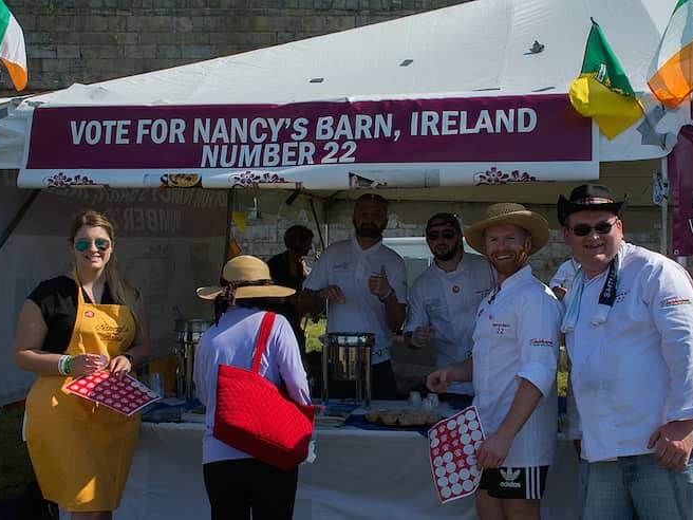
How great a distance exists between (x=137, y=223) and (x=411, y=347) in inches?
101

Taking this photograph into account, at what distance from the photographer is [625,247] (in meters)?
2.65

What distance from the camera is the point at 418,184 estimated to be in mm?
3679

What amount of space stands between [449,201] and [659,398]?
571 centimetres

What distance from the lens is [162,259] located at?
20.1ft

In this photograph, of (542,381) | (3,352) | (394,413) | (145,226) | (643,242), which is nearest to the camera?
(542,381)

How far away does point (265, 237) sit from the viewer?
55.5 feet

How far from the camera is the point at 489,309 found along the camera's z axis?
293 centimetres

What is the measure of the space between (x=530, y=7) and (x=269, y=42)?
13.9m

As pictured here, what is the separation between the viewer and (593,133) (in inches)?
137

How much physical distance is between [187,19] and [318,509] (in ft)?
52.7

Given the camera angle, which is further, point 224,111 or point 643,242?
point 643,242

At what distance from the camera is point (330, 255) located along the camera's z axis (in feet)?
16.1

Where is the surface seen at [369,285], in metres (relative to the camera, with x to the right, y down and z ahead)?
(0.13, 0.14, 4.51)

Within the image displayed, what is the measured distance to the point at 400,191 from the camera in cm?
814

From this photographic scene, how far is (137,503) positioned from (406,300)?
187 cm

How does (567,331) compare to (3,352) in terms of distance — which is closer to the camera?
(567,331)

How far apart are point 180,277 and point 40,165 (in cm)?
251

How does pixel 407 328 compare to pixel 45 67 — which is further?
pixel 45 67

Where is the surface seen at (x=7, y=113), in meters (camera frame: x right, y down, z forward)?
(-1.68, -0.73, 4.05)

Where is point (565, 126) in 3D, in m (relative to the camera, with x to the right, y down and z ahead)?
(0.96, -0.58, 3.52)

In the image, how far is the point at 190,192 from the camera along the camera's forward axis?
6770mm

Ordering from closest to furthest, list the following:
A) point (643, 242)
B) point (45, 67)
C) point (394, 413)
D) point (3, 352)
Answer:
point (394, 413) < point (3, 352) < point (643, 242) < point (45, 67)
